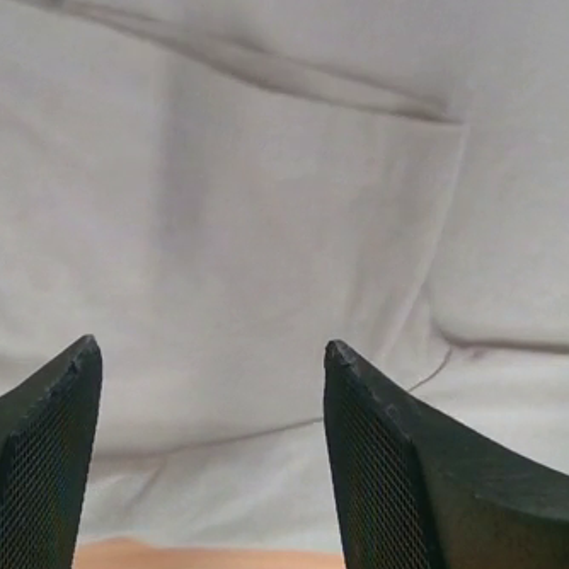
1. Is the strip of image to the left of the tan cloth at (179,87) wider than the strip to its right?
no
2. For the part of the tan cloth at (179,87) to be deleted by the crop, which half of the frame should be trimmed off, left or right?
left
